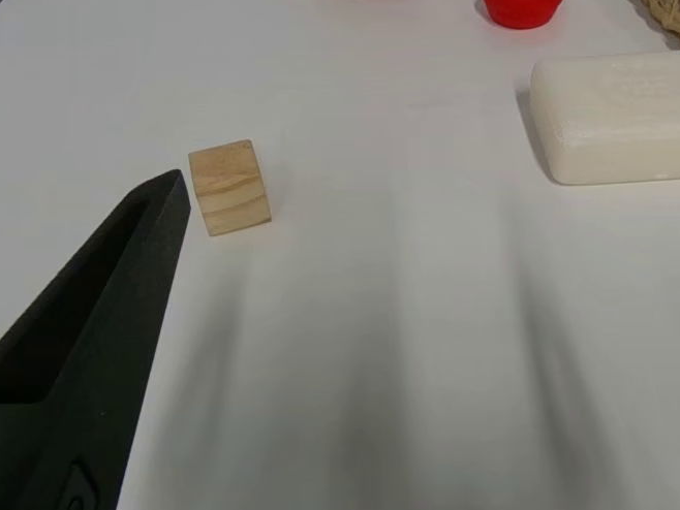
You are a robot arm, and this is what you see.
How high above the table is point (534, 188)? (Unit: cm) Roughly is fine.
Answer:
0
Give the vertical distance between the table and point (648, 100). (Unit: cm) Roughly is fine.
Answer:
3
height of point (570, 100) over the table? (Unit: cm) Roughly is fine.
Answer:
3
